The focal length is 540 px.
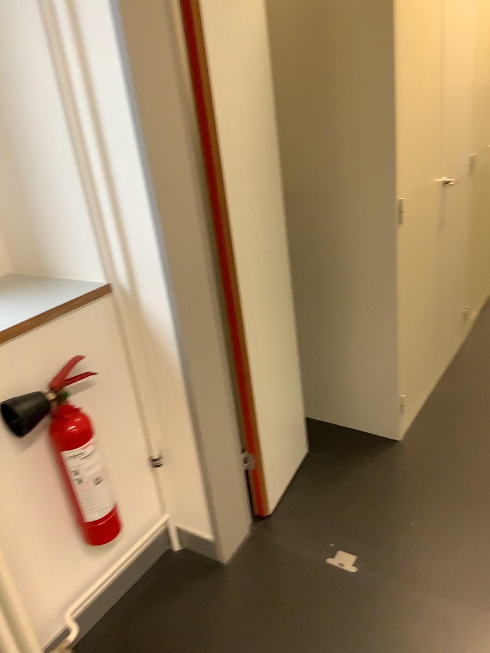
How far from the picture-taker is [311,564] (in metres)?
1.72

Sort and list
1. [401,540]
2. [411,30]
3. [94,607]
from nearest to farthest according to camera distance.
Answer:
1. [94,607]
2. [401,540]
3. [411,30]

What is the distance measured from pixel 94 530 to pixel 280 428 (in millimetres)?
786

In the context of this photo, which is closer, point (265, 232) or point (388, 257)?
point (265, 232)

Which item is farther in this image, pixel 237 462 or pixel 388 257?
pixel 388 257

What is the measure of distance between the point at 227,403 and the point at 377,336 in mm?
729

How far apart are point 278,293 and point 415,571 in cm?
99

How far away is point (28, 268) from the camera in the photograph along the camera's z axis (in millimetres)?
1728

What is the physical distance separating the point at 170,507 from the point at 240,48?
145cm

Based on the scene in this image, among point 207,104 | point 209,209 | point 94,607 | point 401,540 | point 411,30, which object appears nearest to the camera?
point 207,104

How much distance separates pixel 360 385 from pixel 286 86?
3.93 ft

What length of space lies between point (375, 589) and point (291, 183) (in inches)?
55.8

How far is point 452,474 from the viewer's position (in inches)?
79.7

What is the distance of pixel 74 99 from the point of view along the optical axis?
1347mm

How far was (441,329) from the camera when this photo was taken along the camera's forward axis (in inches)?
106

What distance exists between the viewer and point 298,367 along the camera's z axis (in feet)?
7.74

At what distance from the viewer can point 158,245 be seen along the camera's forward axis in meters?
1.39

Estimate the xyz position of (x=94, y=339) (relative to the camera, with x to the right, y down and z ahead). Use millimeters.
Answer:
(-418, 56, 1517)

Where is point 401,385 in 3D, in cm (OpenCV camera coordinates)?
(64, 27, 222)

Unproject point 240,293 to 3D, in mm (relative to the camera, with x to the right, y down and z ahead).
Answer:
(-12, -79, 1653)

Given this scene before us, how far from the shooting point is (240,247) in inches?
64.3

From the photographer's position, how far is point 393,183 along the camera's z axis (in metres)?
1.88

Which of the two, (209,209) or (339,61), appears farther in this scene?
(339,61)
